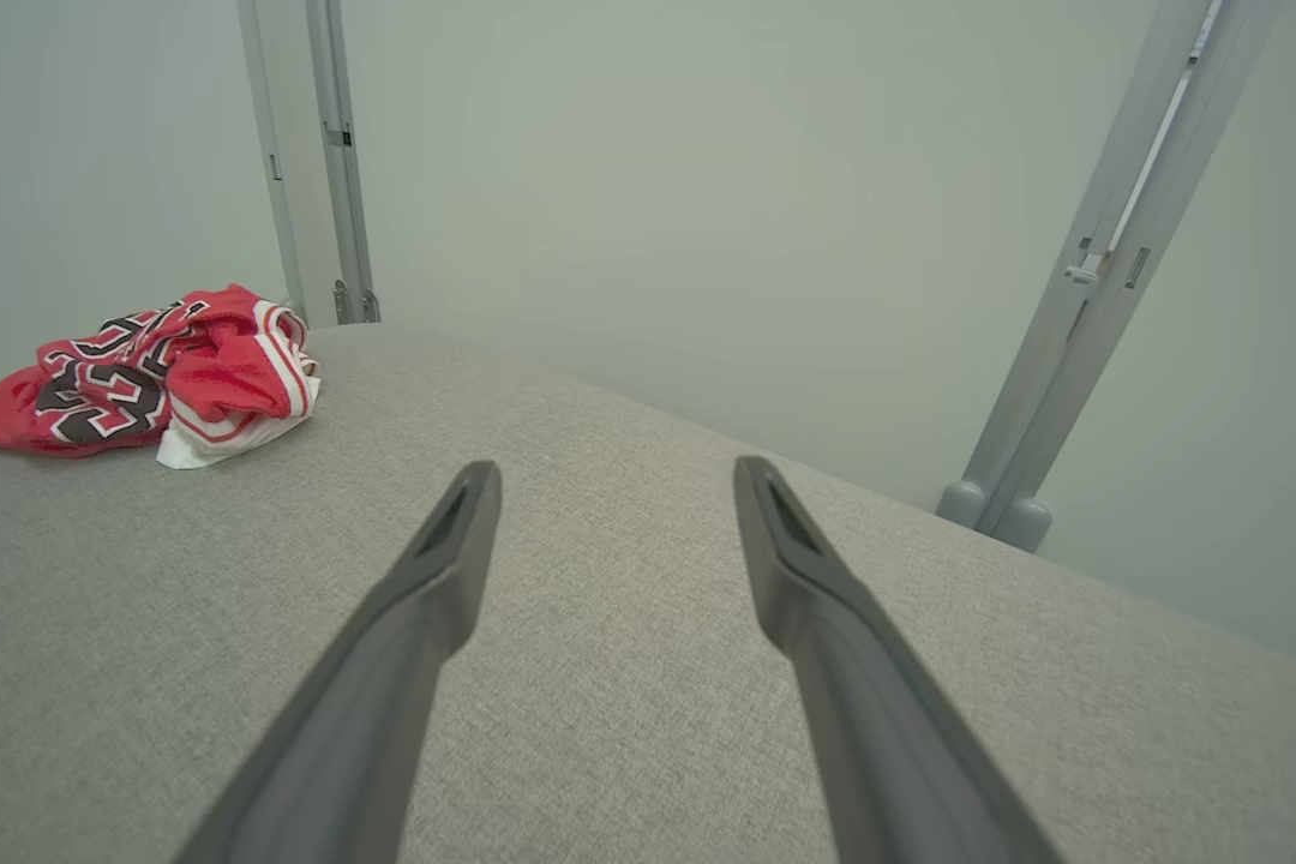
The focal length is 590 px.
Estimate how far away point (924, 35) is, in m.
0.48
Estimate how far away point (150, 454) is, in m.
0.35
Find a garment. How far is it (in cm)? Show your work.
Position in the image: (193, 370)
Endpoints: (0, 446), (303, 343)
Apparent size = sqrt((303 - 0)**2 + (446 - 343)**2) = 320 px
Real size ~ 17.8 cm
Depth = focal length * real size / apparent size = 590 * 17.8 / 320 = 32.8 cm
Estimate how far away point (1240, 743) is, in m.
0.20
